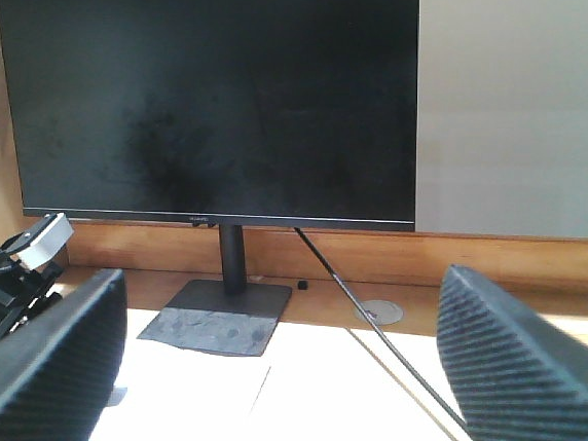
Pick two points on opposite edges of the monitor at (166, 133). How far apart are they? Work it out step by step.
Physical size ~ 54.3 cm
Opposite edges: (15, 148), (416, 109)
Size in pixels = sqrt((416 - 15)**2 + (148 - 109)**2) = 403 px
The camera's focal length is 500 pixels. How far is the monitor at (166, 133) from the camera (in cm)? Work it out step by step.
Depth = focal length * physical size / size in pixels = 500 * 54.3 / 403 = 67.4 cm
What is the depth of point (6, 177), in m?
0.78
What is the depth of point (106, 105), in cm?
66.1
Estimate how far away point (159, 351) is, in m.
0.65
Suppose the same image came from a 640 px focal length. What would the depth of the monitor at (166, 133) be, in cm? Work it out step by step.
Depth = focal length * physical size / size in pixels = 640 * 54.3 / 403 = 86.2 cm
